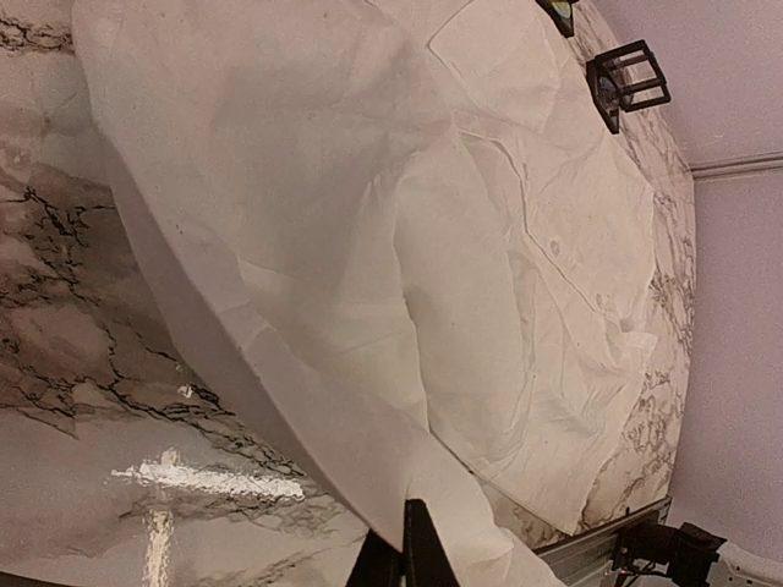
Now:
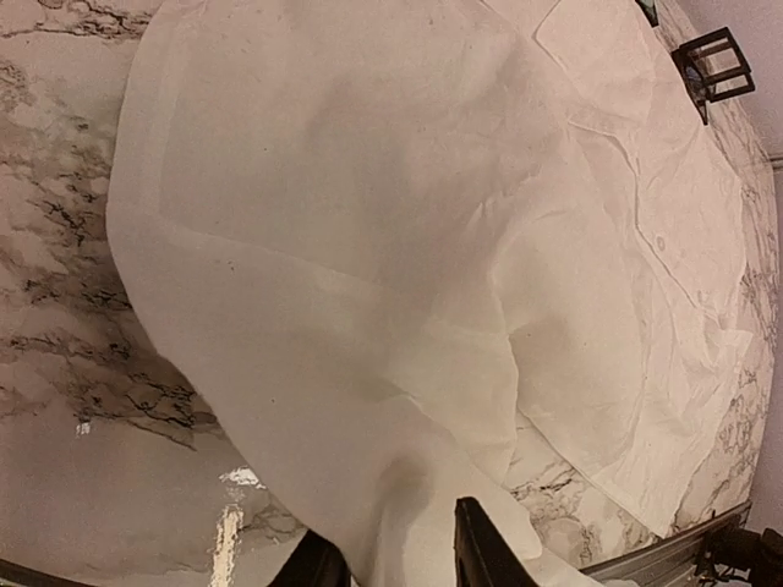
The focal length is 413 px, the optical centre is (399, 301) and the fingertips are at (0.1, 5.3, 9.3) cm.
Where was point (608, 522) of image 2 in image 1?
[505, 519]
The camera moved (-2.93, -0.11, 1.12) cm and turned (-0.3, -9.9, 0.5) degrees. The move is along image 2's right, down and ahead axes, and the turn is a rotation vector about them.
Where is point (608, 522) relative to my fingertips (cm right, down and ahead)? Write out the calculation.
Same point in image 1: (505, 519)
Lens distortion: too large to triangulate
Depth by eye ≈ 26.2 cm
Right of the camera ≈ 16.3 cm
Down from the camera ≈ 17.2 cm
From the fingertips = (right, down, depth) - fingertips = (16.3, 17.2, 26.2) - (0.1, 5.3, 9.3) = (16.2, 11.9, 16.9) cm
Would closing now pinch that exact spot? no
